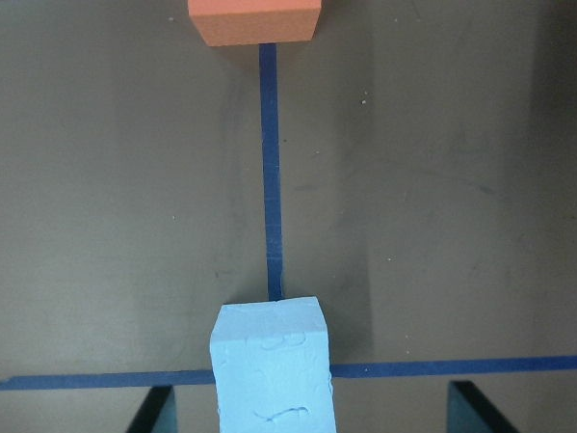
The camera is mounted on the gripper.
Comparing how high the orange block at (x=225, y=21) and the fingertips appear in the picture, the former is higher.
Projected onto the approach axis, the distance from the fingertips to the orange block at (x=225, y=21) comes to 7.3cm.
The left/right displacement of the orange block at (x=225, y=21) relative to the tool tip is 3.6cm left.
